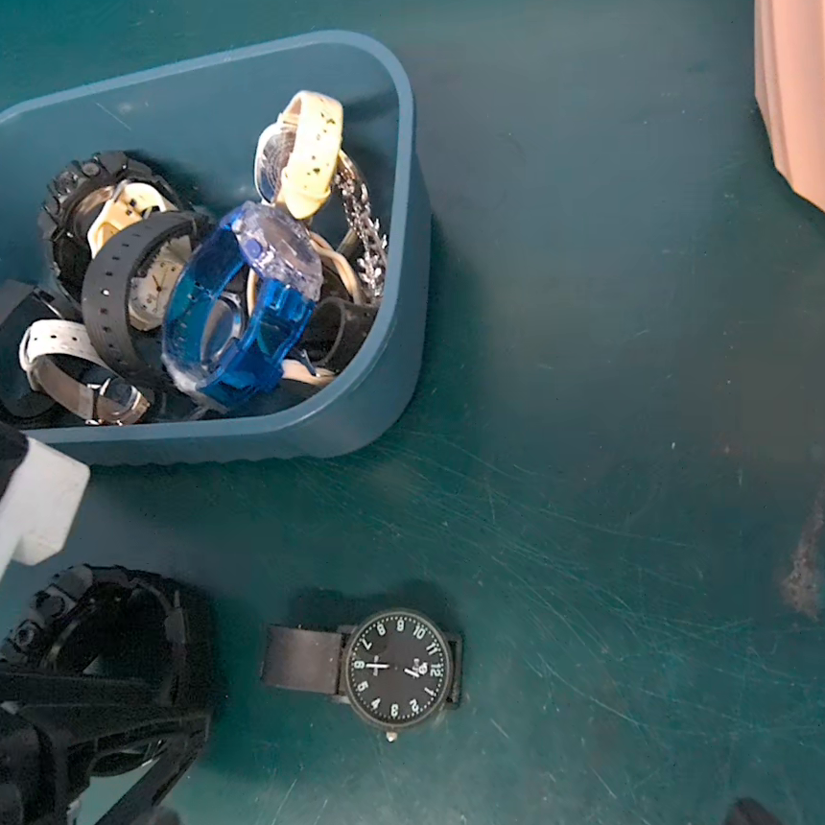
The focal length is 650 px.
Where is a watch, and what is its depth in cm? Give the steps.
Pixel: (388, 665)
Endpoints: (294, 627), (457, 699)
Span in pixels = √((457 - 294)² + (699 - 627)²) = 178 px
Real span ≈ 6.6 cm
Depth = focal length × real span / span in pixels = 650 × 6.6 / 178 = 24.1 cm
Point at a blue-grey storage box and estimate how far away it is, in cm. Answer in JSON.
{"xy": [189, 113], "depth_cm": 29.8}
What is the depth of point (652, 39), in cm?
30.3
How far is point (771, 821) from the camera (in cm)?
9.0
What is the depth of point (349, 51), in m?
0.261
